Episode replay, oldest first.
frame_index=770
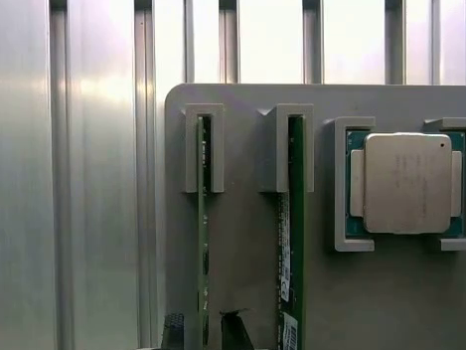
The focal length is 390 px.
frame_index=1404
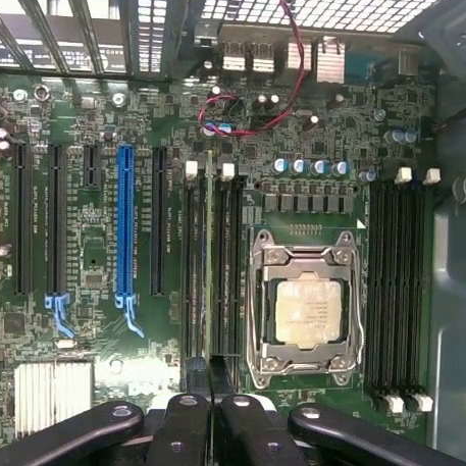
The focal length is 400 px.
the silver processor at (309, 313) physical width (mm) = 44
